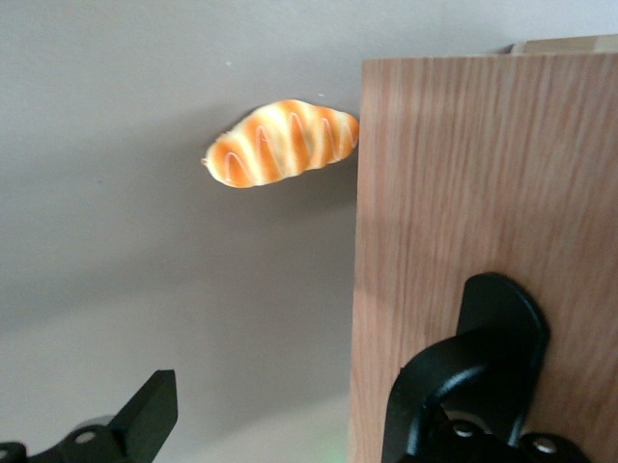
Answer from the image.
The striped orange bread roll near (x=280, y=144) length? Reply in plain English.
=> Based on the photo, the length of the striped orange bread roll near (x=280, y=144) is estimated at 13.4 centimetres.
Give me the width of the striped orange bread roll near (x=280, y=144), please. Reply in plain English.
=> The true width of the striped orange bread roll near (x=280, y=144) is 6.1 centimetres.
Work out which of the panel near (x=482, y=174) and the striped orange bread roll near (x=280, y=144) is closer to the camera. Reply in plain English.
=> Of the panel near (x=482, y=174) and the striped orange bread roll near (x=280, y=144), the camera is closer to the panel.
